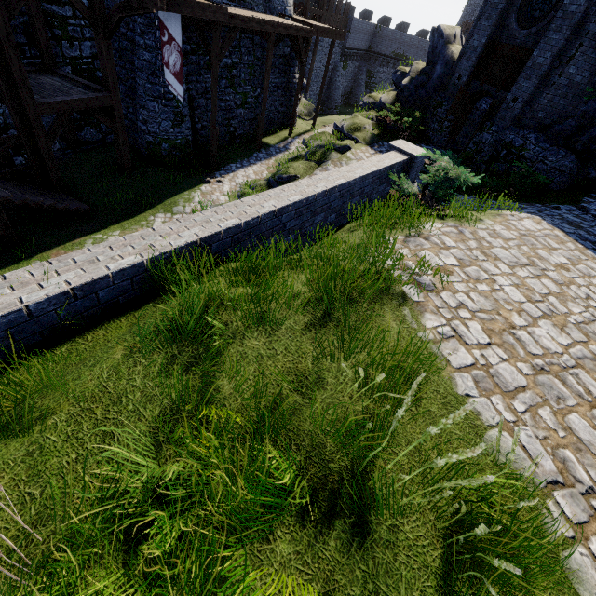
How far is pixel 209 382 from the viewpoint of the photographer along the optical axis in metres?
2.51

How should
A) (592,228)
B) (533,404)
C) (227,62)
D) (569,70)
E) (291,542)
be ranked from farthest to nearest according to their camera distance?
(227,62)
(569,70)
(592,228)
(533,404)
(291,542)

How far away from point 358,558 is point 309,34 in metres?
22.1

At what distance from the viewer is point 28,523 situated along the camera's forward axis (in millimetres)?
1692

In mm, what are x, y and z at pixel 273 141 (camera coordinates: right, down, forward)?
(-1602, -10186, 19344)

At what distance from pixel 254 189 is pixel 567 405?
11.5 meters

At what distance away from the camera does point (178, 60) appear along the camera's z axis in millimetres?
11055

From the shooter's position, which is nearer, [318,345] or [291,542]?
[291,542]

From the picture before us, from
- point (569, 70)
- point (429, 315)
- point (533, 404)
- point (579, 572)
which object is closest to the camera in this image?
point (579, 572)

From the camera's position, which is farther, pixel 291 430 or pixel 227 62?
pixel 227 62

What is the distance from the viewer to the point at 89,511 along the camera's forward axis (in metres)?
1.67

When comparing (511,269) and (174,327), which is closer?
(174,327)

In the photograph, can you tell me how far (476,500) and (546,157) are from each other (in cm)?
1413

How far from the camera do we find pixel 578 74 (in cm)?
1133

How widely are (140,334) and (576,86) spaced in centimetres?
1754

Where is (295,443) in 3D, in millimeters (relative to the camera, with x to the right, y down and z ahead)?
(-18, 1133, 2316)

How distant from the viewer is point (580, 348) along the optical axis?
3.85 m

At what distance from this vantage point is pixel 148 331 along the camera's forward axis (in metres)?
2.49

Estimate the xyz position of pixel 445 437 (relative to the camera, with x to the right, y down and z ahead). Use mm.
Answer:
(1275, 1203, 2574)

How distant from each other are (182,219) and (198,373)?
2397 mm

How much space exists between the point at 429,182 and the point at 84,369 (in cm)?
763

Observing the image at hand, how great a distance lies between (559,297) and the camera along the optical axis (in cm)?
465

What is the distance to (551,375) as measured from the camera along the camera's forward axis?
338cm
